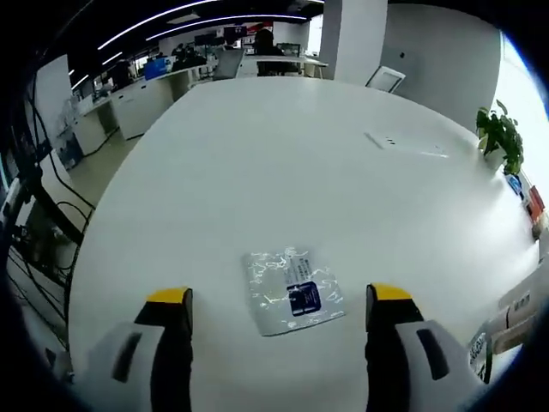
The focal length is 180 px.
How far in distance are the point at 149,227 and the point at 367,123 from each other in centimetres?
41.7

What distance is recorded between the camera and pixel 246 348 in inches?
3.64

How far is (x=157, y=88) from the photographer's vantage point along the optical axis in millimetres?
1382

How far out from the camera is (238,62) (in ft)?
4.000

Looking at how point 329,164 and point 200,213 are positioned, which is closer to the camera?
point 200,213

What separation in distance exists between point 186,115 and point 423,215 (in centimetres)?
47.1

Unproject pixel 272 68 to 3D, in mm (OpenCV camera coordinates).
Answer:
(-97, -2204, 2304)

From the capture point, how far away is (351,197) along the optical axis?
0.599 feet

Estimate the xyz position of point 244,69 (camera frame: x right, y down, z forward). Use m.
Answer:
(-0.346, -1.398, 1.466)

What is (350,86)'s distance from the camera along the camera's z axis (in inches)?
23.79

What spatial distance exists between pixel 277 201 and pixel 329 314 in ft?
0.370

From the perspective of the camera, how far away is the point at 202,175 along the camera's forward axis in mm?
199

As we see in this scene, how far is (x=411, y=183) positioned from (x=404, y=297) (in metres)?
0.198

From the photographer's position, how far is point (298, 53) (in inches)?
93.83

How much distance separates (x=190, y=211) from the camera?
0.165m

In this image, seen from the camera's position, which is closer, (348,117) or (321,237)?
(321,237)

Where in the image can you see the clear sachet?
[292,290]
